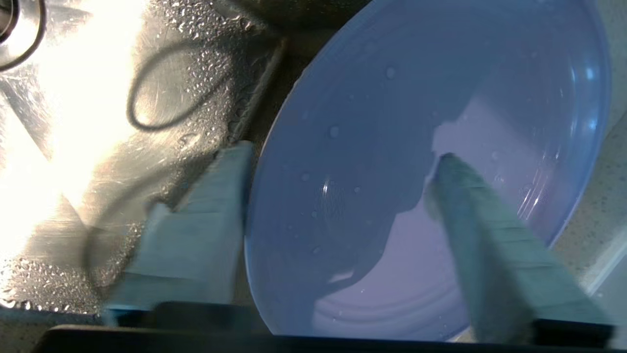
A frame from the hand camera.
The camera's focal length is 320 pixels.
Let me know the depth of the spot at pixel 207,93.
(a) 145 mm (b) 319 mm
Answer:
(b)
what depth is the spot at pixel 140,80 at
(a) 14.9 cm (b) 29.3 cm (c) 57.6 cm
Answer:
(b)
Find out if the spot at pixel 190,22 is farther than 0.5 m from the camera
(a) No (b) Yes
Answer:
(a)
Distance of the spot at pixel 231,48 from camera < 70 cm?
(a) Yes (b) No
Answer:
(a)
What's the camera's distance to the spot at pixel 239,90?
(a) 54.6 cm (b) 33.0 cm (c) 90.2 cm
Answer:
(b)
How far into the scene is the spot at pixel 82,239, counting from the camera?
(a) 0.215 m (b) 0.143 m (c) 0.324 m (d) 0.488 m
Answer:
(c)
